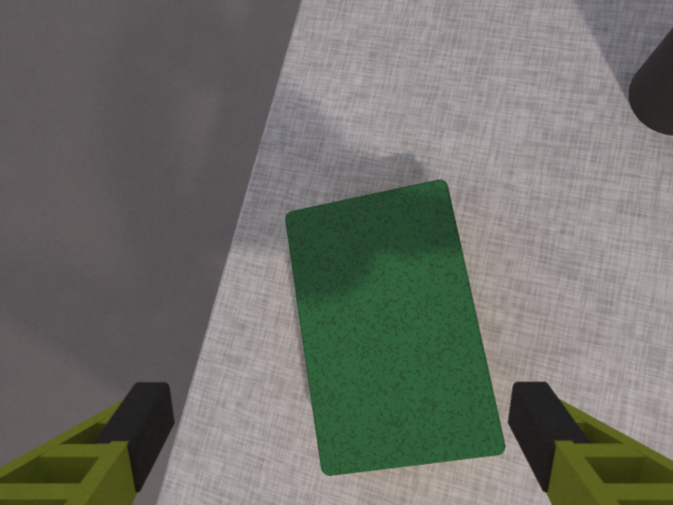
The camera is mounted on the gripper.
closer to camera: the spot at pixel (278, 296) or the sponge @ (391, 332)?
Answer:
The sponge @ (391, 332) is the nearer one.
How far does the camera sit from the spot at pixel (536, 347)?
Answer:
That's 203 mm.
Need depth of the spot at pixel (47, 198) from the camera.
Answer:
I'd estimate 1066 mm.
Estimate the distance from the camera to the spot at pixel (643, 101).
Answer:
I'd say 203 mm.
Depth of the spot at pixel (26, 447) from the viewer?
Answer:
It's about 969 mm away.
